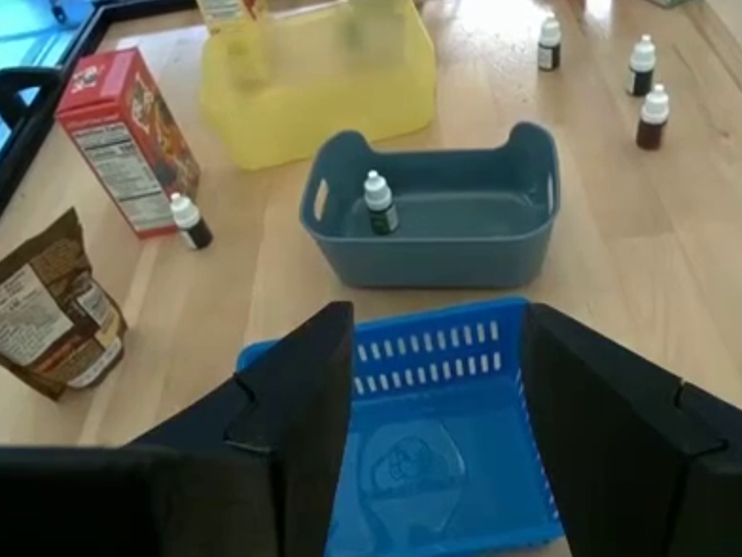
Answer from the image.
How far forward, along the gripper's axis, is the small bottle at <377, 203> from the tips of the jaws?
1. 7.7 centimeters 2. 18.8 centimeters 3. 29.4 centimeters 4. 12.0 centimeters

3

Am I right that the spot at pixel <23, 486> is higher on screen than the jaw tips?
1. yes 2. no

2

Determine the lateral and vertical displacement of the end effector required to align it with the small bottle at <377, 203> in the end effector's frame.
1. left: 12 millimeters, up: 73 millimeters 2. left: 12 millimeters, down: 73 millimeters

2

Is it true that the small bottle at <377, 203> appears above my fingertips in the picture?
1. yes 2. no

1

